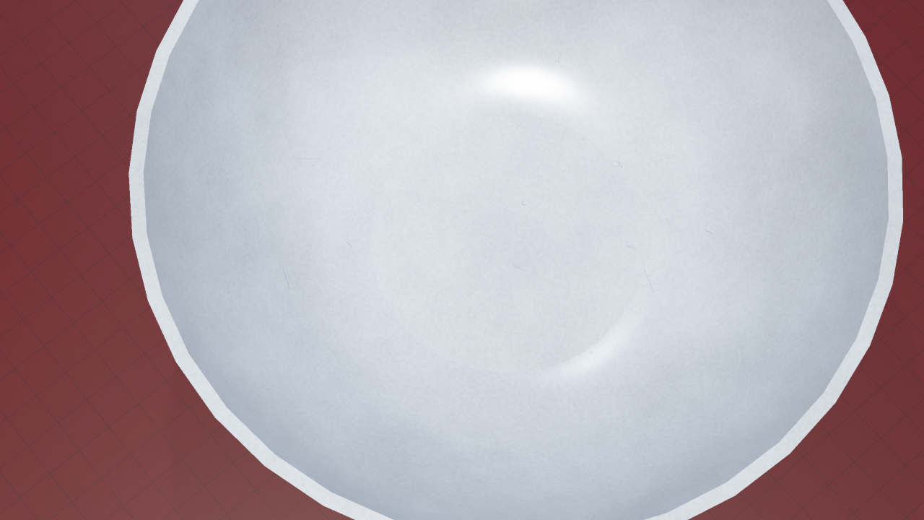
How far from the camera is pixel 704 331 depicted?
36.3 centimetres

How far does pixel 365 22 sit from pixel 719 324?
0.109 metres

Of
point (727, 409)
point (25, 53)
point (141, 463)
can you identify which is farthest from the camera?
point (25, 53)

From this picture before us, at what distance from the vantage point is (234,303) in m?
0.348

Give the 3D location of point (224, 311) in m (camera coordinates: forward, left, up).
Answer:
(0.344, 0.052, -0.011)

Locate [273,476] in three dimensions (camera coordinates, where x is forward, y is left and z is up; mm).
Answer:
(364, 43, -50)

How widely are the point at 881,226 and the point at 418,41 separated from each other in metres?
0.121

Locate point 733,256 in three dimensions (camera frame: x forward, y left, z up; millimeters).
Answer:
(367, -63, 1)

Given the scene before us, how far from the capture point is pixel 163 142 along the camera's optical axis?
33.6 centimetres

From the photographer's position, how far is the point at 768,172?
14.35 inches

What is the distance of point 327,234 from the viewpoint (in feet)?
1.231

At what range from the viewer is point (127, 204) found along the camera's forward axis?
38.3 cm

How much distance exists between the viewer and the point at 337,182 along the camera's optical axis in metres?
0.379

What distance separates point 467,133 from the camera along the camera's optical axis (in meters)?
0.385

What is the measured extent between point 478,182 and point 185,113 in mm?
75

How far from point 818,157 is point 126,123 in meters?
0.166

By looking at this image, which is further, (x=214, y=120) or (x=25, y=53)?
(x=25, y=53)

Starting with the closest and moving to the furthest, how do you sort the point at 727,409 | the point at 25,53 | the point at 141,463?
the point at 727,409
the point at 141,463
the point at 25,53

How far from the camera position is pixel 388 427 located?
1.156 feet

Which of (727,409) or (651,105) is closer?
(727,409)

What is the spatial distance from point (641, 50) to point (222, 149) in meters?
0.103
